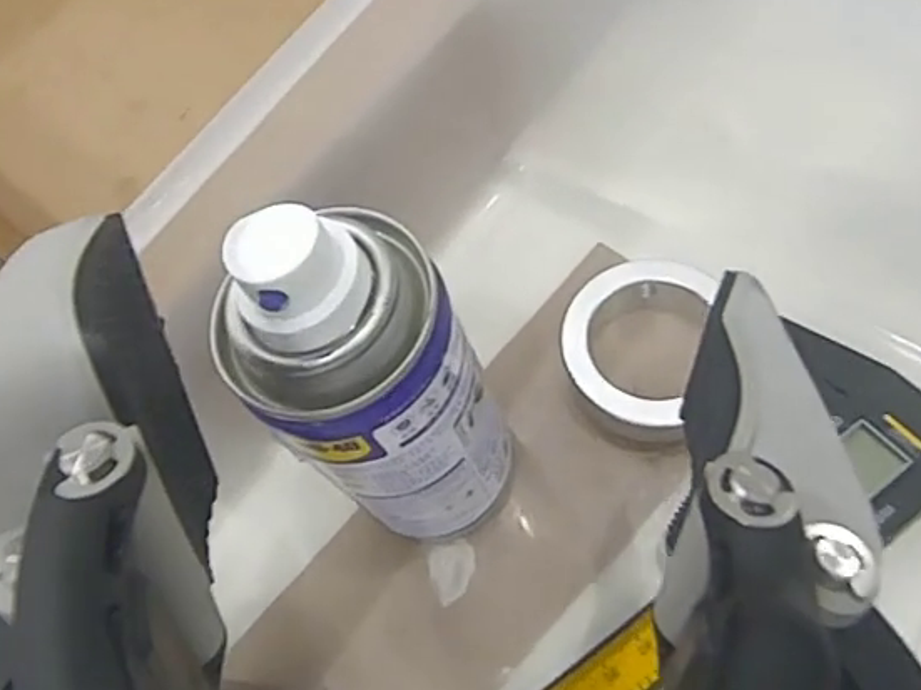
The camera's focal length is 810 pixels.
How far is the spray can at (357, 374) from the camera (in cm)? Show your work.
True span ≈ 4.1 cm
Edge pixels: (286, 446), (446, 286)
Apparent span = √((446 − 286)² + (446 − 286)²) = 226 px
Distance from the camera = focal length × true span / apparent span = 810 × 4.1 / 226 = 14.7 cm
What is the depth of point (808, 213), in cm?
22.1
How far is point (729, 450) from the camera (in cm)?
9.7
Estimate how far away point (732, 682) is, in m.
0.07
